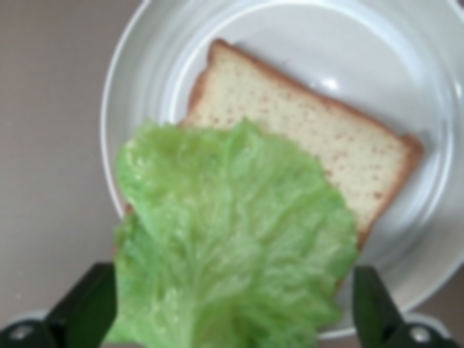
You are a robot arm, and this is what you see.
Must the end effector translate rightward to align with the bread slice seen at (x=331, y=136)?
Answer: Yes
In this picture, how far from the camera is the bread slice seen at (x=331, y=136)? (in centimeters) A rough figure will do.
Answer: 19
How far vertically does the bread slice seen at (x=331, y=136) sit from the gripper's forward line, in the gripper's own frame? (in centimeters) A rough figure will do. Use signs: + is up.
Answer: 5
